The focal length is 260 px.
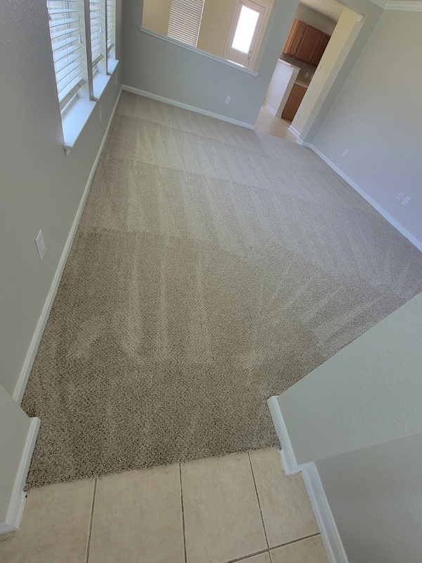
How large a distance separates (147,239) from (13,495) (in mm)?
1399

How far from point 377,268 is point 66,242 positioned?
258cm

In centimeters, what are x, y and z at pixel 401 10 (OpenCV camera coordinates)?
(261, -370, 357)

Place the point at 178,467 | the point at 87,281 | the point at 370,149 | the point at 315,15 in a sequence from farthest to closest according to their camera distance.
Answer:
the point at 315,15 > the point at 370,149 > the point at 87,281 > the point at 178,467

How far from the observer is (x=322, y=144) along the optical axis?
15.7 ft

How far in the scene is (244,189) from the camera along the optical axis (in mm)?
2826

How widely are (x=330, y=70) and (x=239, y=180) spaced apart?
10.9ft

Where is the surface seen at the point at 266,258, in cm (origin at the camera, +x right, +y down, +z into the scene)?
(44, -18, 205)

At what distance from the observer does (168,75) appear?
3901 mm

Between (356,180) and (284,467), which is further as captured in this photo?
(356,180)

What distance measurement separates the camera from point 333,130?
4548mm

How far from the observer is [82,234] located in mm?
1677

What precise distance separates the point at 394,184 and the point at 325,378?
3.66m

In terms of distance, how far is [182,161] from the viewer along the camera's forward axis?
286 cm

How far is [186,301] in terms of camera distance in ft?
5.01

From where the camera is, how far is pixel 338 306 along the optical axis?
1.88 meters

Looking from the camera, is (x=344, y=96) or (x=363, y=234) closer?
(x=363, y=234)

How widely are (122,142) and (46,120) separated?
1.87m

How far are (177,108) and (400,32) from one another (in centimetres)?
322

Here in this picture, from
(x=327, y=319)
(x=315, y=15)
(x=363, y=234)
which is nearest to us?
(x=327, y=319)

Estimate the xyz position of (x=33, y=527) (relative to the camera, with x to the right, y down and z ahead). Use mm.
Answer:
(-526, 730, 769)

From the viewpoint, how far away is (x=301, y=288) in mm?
1905

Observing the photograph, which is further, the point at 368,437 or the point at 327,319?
the point at 327,319
